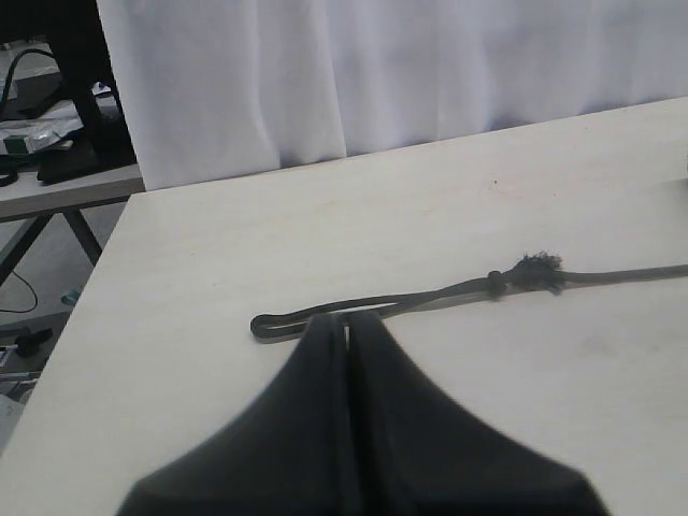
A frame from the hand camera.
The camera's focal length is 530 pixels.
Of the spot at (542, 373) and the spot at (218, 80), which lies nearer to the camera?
The spot at (542, 373)
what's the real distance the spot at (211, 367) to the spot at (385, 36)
~42.6 cm
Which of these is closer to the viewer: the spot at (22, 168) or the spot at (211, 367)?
The spot at (211, 367)
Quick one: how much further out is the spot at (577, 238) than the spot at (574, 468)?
~18.0 cm
